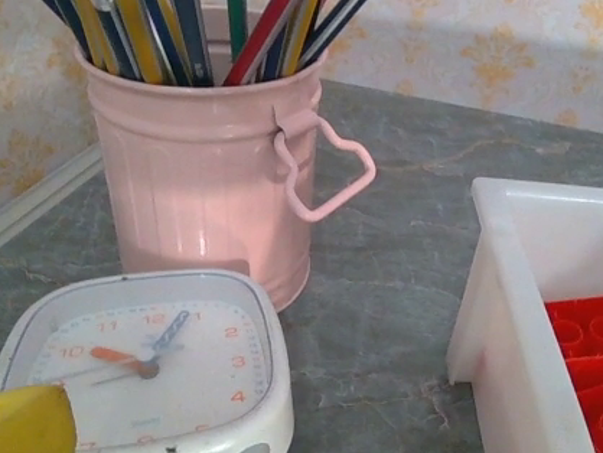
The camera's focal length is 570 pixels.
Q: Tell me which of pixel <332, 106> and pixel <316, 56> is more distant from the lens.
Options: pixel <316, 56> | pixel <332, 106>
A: pixel <332, 106>
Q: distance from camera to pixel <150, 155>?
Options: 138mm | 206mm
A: 206mm
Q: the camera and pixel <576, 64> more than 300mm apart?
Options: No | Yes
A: Yes
